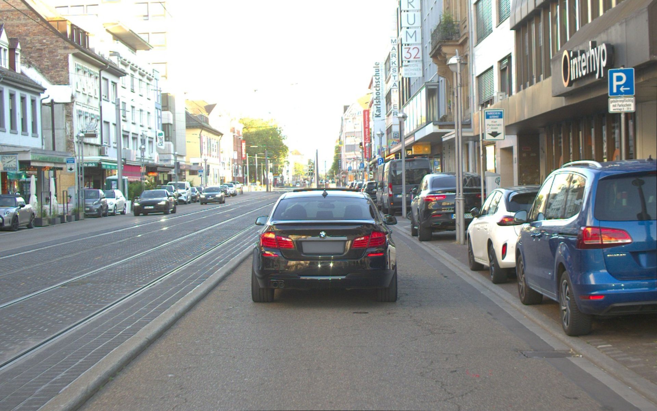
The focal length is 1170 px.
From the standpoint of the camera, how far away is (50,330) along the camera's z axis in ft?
39.7

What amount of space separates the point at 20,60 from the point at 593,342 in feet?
189

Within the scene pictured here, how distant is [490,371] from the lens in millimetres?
9885

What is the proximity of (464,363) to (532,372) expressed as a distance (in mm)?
695

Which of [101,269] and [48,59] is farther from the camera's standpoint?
[48,59]

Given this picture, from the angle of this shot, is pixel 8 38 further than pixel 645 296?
Yes

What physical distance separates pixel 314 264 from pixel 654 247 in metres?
4.42

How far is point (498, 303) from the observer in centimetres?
1523

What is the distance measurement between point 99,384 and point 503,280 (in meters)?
9.82

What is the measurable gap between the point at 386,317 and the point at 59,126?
2571 inches

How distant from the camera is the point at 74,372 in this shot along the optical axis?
9.33 meters

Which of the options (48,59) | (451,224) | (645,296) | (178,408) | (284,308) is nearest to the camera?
(178,408)

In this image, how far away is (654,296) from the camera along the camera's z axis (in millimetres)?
10810

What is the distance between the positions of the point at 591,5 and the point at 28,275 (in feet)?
54.9

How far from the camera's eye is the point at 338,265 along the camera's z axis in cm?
1395

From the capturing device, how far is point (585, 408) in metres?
8.24

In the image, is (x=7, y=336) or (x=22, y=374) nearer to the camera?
(x=22, y=374)

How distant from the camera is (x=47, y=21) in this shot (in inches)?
3018

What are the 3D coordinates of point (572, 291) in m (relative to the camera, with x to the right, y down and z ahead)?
(2.52, 0.91, 11.96)

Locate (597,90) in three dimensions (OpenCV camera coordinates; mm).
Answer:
(5226, -2106, 22564)

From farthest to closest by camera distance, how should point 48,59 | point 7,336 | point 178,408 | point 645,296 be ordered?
point 48,59 → point 7,336 → point 645,296 → point 178,408

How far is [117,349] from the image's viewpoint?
10.5 m

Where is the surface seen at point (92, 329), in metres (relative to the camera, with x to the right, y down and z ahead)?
(-2.42, 1.32, 12.16)
